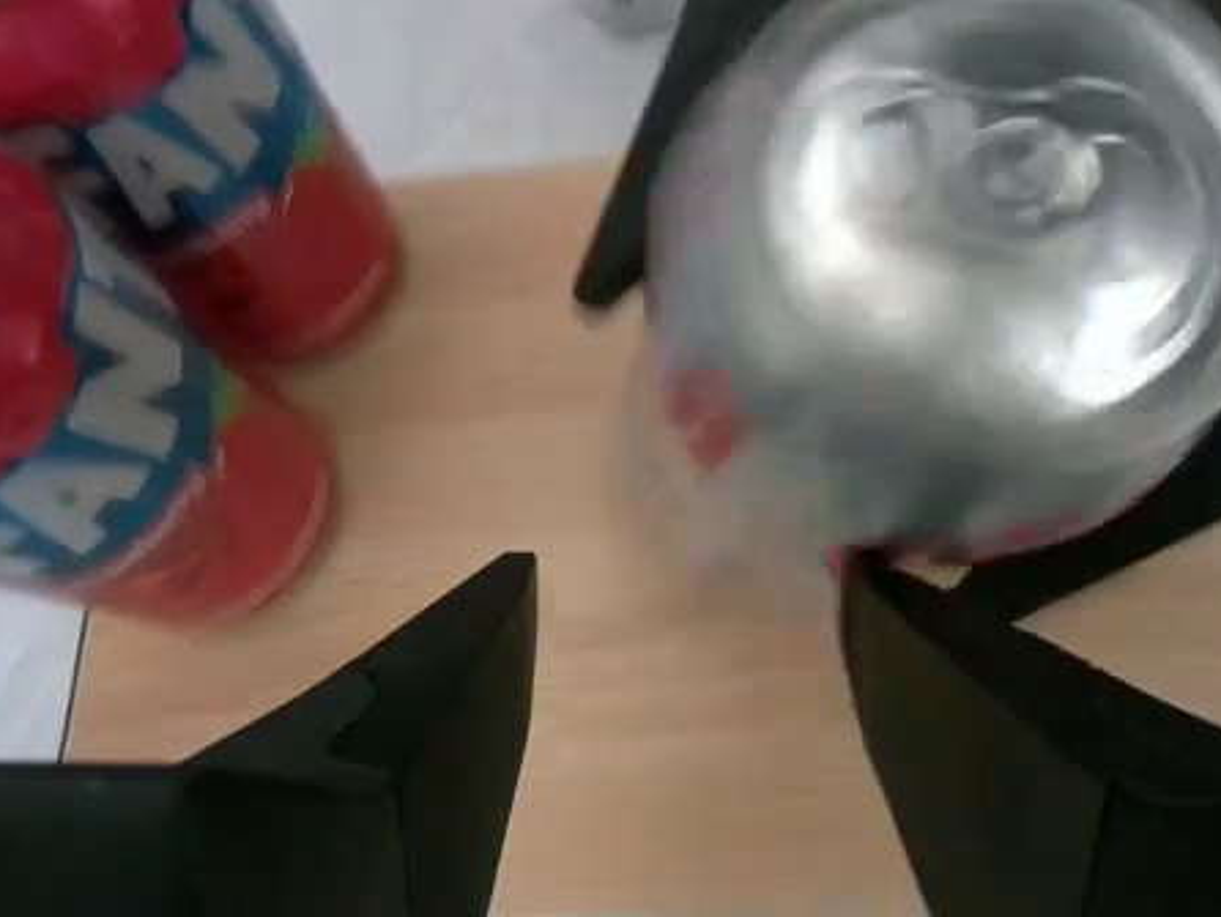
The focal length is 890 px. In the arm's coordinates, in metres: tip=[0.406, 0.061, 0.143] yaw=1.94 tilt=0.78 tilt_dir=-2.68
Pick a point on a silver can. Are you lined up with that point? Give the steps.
Silver can: at (970, 258)
Going straight down, the gripper lands at: (699, 696)
Offset right in the picture ≈ 0.029 m
Offset up in the picture ≈ 0.022 m
Picture right, in the arm's axes = (cos(yaw), sin(yaw)) = (cos(1.94), sin(1.94)) = (-0.361, 0.933)
Picture up, in the arm's axes = (-sin(yaw), cos(yaw)) = (-0.933, -0.361)
Move = offset right × picture right + offset up × picture up = 0.029 × (-0.361, 0.933) + 0.022 × (-0.933, -0.361) = (-0.031, 0.019) m
New position = tip + move = (0.406, 0.061) + (-0.031, 0.019) = (0.375, 0.080) m
Distance to move = √((-0.031)² + 0.019²) = 0.036 m
Lined up (within 0.02 m)? 0.036 ≥ 0.02, so no
